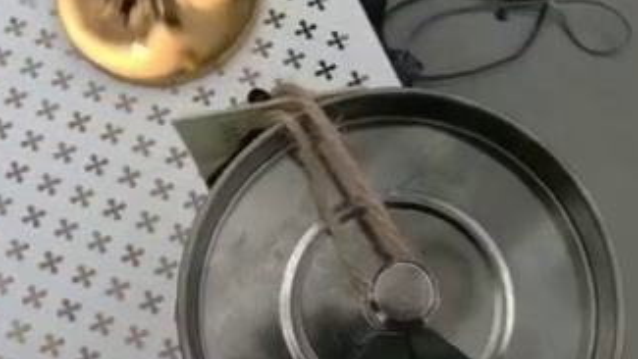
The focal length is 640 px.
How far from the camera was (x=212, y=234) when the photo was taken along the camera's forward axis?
0.416ft

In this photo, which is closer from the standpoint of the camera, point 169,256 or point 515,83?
point 169,256

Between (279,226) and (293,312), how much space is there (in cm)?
1.7

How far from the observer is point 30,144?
212 millimetres

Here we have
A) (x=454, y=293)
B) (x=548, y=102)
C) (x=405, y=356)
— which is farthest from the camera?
(x=548, y=102)

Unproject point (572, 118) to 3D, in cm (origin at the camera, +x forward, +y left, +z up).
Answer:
(126.7, -50.4, 11.9)

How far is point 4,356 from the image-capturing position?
19.1 centimetres

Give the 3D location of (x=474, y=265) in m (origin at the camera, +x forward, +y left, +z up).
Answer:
(0.124, -0.031, -0.017)

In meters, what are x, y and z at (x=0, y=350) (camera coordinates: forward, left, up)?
(0.192, 0.096, -0.052)

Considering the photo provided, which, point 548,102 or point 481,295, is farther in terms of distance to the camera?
point 548,102

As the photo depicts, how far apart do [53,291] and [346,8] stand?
132mm

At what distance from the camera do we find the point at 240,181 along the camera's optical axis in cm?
12.8

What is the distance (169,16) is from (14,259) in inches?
3.52

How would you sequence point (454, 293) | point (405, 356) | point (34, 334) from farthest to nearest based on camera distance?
point (34, 334) → point (454, 293) → point (405, 356)

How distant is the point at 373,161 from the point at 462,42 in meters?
1.252

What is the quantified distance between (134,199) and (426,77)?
1.142 m

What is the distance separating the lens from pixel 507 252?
0.124m

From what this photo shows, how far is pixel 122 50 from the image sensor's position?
0.206 metres

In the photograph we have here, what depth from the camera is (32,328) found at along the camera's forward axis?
0.193 meters

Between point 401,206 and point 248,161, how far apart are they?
3.2 cm

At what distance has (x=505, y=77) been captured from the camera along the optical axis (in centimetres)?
129.4

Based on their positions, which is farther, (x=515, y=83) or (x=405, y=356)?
(x=515, y=83)

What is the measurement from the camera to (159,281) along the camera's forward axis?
198 millimetres
